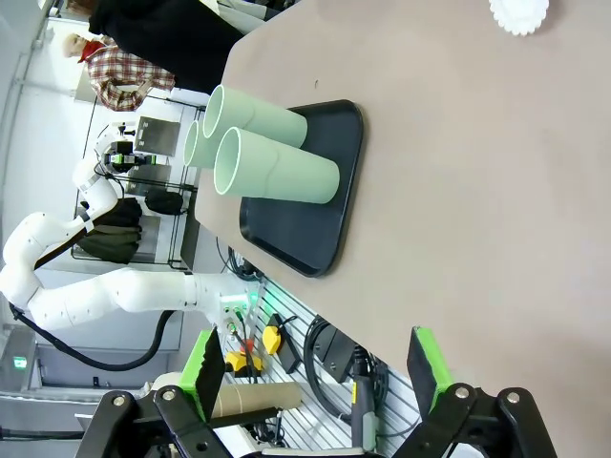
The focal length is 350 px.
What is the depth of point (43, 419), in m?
2.334
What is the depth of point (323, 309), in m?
0.488
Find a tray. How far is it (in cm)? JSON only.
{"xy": [302, 234], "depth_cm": 54.6}
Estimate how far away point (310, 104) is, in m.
0.566
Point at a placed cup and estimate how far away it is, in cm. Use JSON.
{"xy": [255, 166], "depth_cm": 39.8}
